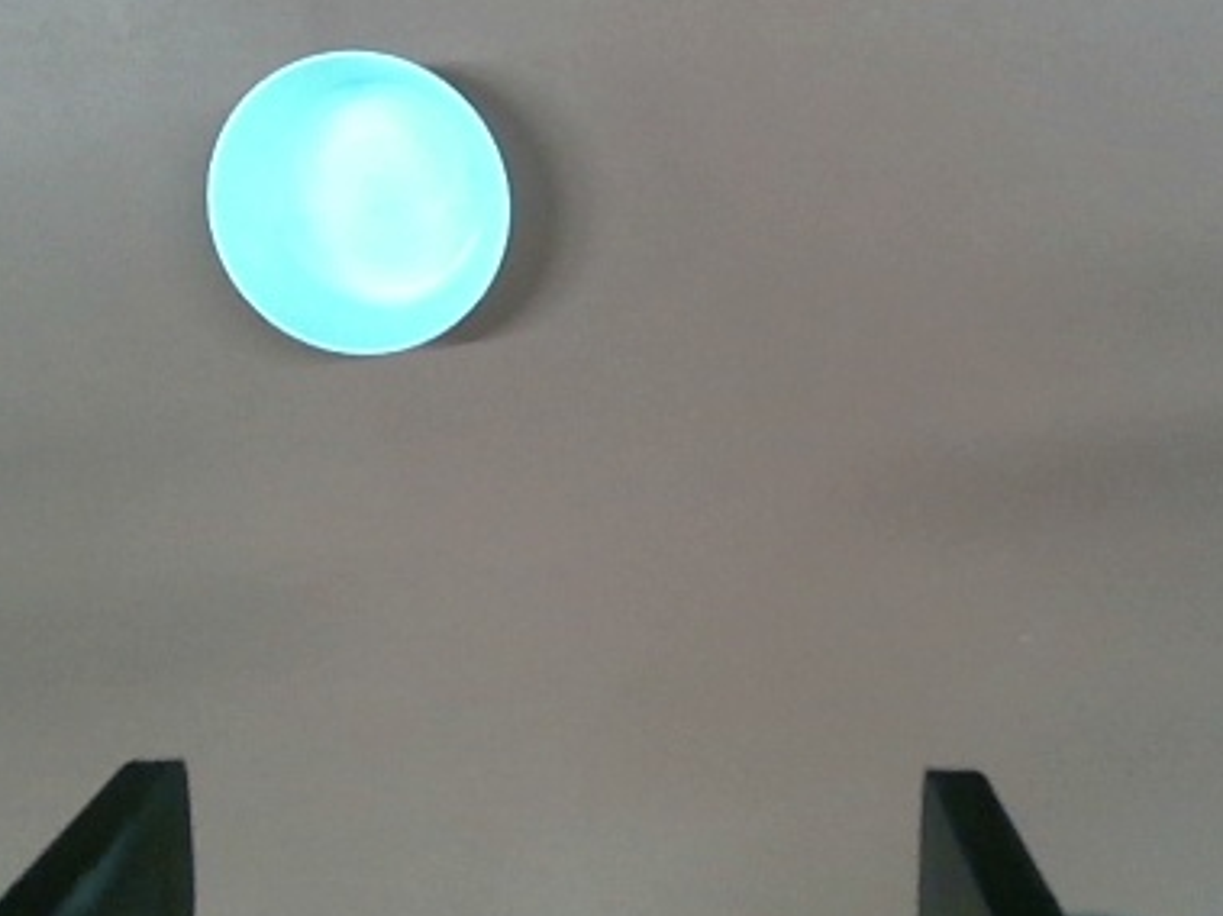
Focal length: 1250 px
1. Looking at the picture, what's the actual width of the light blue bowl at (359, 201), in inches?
4.8 inches
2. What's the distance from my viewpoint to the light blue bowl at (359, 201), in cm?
52.9 centimeters
